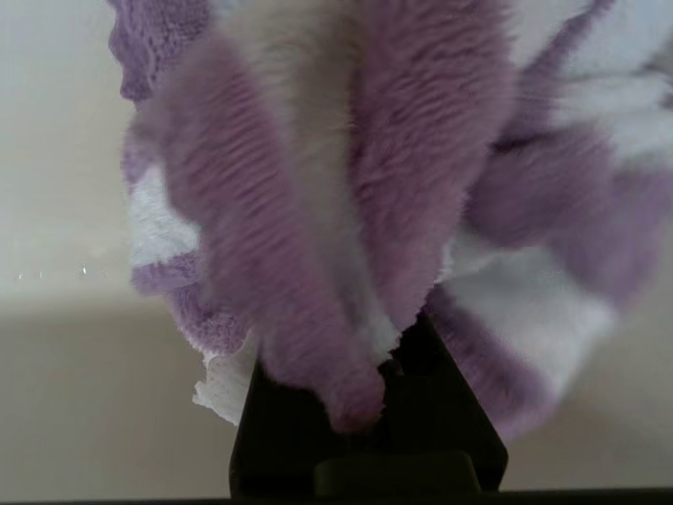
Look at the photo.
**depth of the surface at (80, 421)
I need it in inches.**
8.0 inches.

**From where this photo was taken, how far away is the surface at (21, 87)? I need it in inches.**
5.4 inches.

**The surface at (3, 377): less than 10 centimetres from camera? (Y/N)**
N.

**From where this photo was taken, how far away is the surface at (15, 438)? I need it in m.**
0.196 metres.

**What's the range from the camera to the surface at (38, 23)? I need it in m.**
0.128 metres.

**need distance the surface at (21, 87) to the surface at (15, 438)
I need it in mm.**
159 millimetres.

